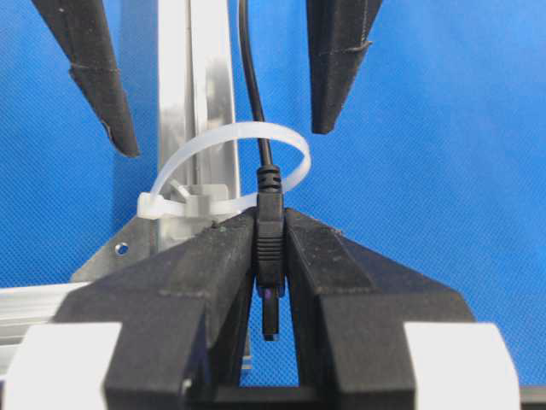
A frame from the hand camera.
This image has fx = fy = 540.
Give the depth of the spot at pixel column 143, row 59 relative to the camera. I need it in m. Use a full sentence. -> The z-distance from the camera to the spot at pixel column 143, row 59 is 0.251 m.
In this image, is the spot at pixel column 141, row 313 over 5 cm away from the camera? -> Yes.
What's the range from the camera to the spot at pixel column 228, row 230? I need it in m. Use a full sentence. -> The spot at pixel column 228, row 230 lies at roughly 0.125 m from the camera.
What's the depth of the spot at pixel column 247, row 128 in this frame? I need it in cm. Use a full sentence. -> Seen from the camera, the spot at pixel column 247, row 128 lies at a depth of 13.3 cm.
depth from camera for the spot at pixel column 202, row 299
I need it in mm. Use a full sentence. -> From the lens, the spot at pixel column 202, row 299 is about 74 mm away.
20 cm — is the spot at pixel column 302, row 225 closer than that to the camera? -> Yes.
